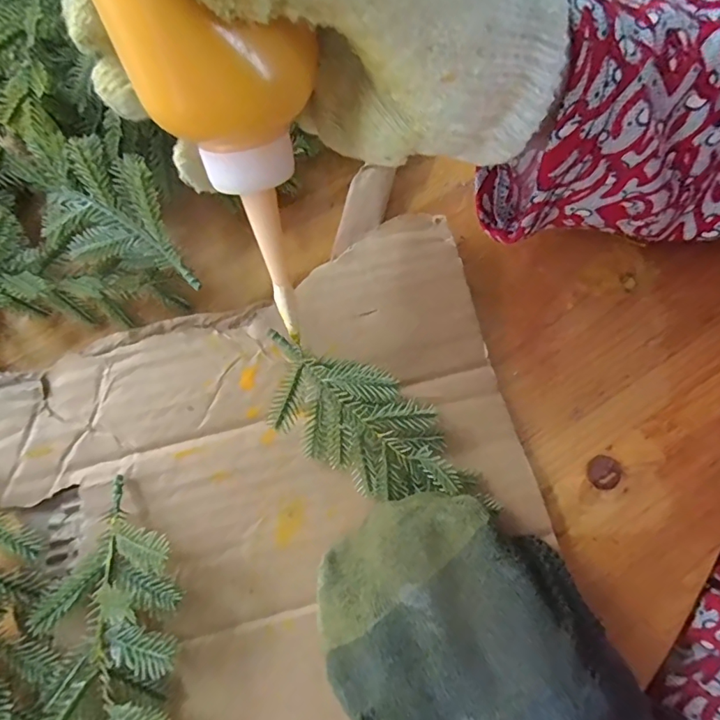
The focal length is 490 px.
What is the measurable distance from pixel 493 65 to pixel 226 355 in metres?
0.158

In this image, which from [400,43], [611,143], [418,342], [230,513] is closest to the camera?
[400,43]

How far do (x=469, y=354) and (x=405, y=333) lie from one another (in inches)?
1.31

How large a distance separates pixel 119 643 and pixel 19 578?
0.055 m

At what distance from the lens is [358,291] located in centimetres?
23.9

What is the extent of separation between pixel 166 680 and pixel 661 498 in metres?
0.229

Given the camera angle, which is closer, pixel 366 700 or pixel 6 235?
pixel 366 700

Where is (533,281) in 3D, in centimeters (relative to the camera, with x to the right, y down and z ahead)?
(9.1, -4.1, 25.6)

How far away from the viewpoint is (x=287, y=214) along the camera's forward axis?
267mm

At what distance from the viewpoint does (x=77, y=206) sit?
0.706 ft

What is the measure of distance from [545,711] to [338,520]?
0.099 m

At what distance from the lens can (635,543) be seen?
0.220 metres

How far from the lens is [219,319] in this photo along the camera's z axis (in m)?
0.237

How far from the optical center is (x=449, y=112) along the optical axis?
155mm

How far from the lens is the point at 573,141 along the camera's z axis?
182 mm

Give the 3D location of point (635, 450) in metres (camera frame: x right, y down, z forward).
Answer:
(0.131, 0.043, 0.231)

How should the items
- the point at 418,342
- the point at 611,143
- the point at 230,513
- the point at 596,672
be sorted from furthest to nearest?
1. the point at 418,342
2. the point at 230,513
3. the point at 611,143
4. the point at 596,672

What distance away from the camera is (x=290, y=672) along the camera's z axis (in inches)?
7.81

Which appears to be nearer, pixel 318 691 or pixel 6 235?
pixel 318 691

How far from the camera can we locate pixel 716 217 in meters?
0.240

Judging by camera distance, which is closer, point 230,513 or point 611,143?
point 611,143

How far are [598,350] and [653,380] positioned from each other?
0.096 ft

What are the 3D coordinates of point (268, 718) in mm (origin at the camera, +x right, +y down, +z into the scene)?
(-37, 144, 195)
